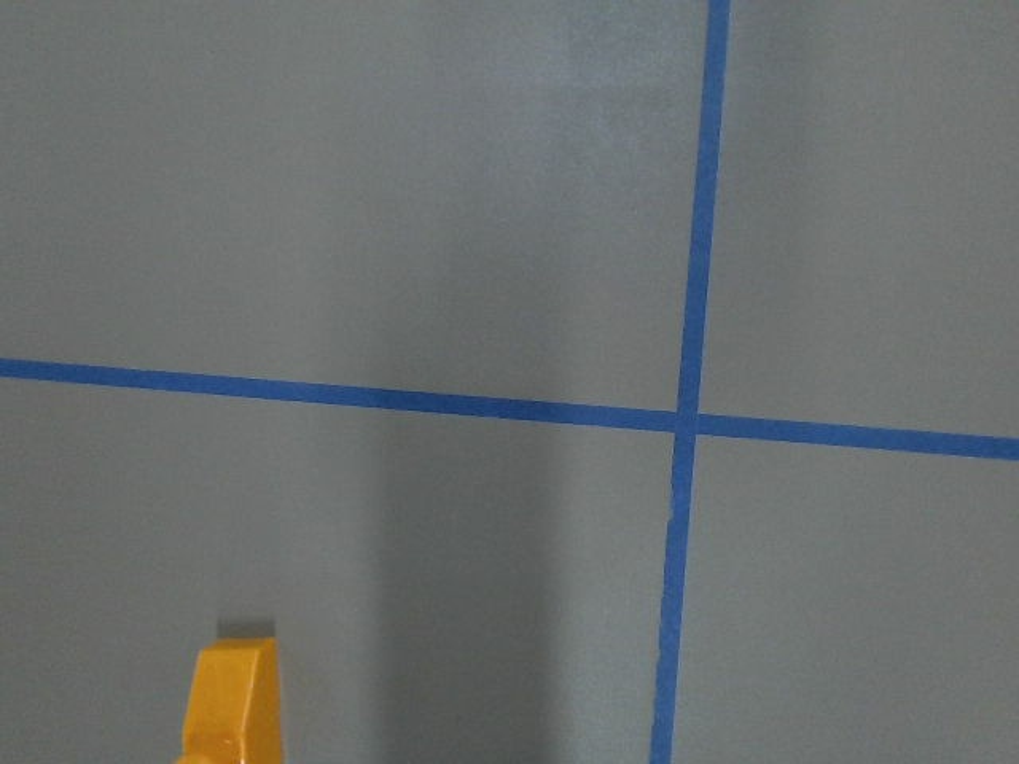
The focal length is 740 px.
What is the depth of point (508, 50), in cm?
36.3
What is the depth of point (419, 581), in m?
0.364
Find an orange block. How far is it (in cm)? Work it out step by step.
Pixel: (233, 704)
Endpoints: (190, 701), (279, 701)
Span in the image = 279 - 190 = 89 px
Actual span ~ 4.2 cm
Distance = focal length * actual span / span in the image = 740 * 4.2 / 89 = 34.9 cm
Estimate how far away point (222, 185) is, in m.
0.379
